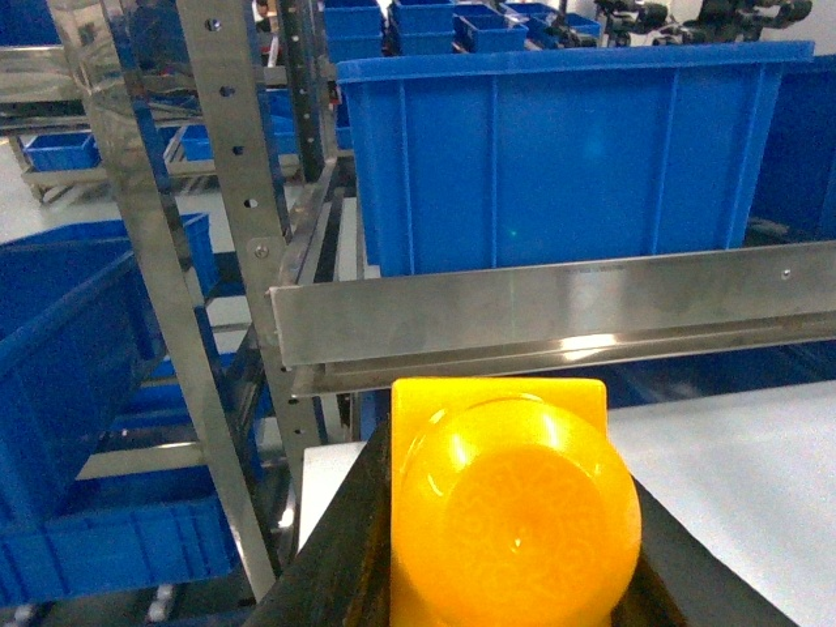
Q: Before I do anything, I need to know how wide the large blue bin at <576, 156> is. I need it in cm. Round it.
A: About 15 cm.
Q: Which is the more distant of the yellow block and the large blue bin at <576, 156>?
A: Probably the large blue bin.
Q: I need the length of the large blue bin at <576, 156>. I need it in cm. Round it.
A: Around 31 cm, longest side.
